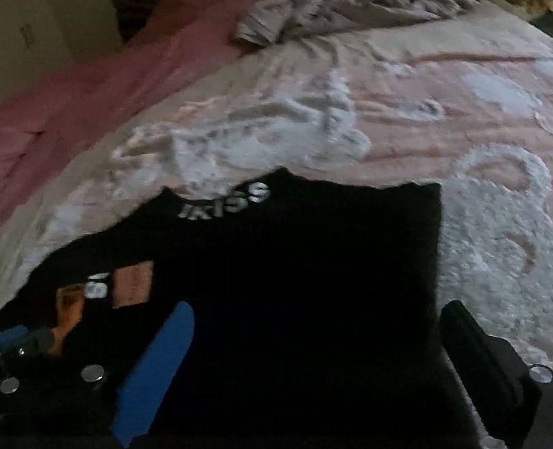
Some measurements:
estimated depth of the spot at (x=207, y=211): 12.6 inches.
distance between the spot at (x=442, y=66) and the spot at (x=172, y=132): 18.0 inches.
more distant of the spot at (x=38, y=276) / the spot at (x=509, y=297): The spot at (x=38, y=276).
depth at the spot at (x=199, y=166): 15.5 inches.
